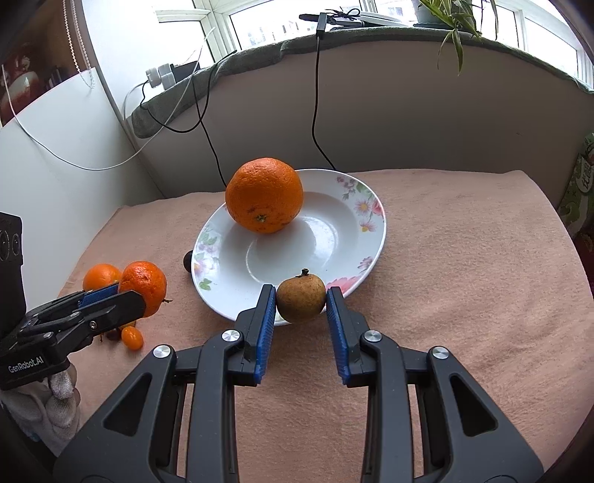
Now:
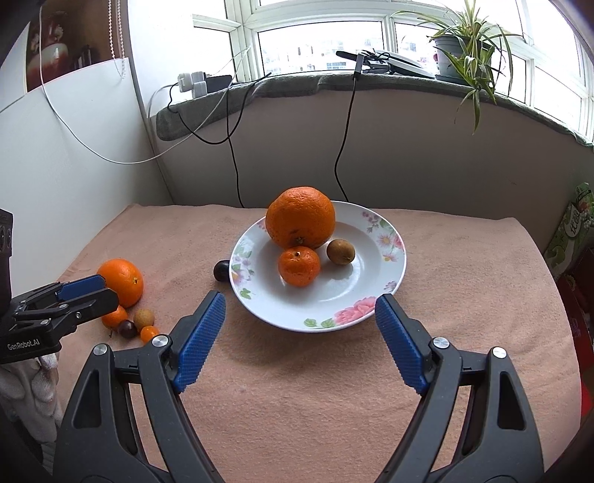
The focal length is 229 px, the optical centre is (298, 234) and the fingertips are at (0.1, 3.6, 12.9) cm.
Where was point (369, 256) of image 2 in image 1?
[345, 227]
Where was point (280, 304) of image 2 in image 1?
[245, 292]
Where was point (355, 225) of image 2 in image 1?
[330, 193]
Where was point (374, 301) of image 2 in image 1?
[341, 284]
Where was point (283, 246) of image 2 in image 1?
[247, 227]
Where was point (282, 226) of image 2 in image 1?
[239, 206]
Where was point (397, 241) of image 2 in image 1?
[375, 206]
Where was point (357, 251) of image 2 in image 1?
[332, 223]
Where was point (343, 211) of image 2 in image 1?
[316, 179]
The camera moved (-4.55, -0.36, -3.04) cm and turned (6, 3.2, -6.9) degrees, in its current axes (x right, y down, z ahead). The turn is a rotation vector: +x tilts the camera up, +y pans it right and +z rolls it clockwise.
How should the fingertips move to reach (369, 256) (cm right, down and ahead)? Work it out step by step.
In image 1: (345, 227)
Lens distortion: small
Corrected for the turn = (345, 227) rotated by (-6, -3.2, 6.9) degrees = (331, 256)
Shift in x = 331 - 369 = -38 px
Pixels from centre = 331 - 298 = 33 px
Depth = (focal length * move right - pixels from centre * move ahead) / shift = (229 * (-4.55) - 33 * (-3.04)) / (-38) = (-1041.95 - (-100.32)) / (-38) = -941.63 / (-38) = 24.8 cm
Right of the camera ~ 7.9 cm
Down from the camera ~ 2.4 cm
From the fingertips = (right, down, depth) - fingertips = (7.9, 2.4, 24.8) - (0.1, 3.6, 12.9) = (7.8, -1.2, 11.9) cm
Between the fingers? no
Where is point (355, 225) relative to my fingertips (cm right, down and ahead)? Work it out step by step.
In image 1: (330, 193)
Lens distortion: small
Corrected for the turn = (330, 193) rotated by (-6, -3.2, 6.9) degrees = (320, 221)
Shift in x = 320 - 355 = -35 px
Pixels from centre = 320 - 298 = 22 px
Depth = (focal length * move right - pixels from centre * move ahead) / shift = (229 * (-4.55) - 22 * (-3.04)) / (-35) = (-1041.95 - (-66.88)) / (-35) = -975.07 / (-35) = 27.9 cm
Right of the camera ~ 7.1 cm
Down from the camera ~ -1.1 cm
From the fingertips = (right, down, depth) - fingertips = (7.1, -1.1, 27.9) - (0.1, 3.6, 12.9) = (7.0, -4.7, 15.0) cm
Between the fingers? no
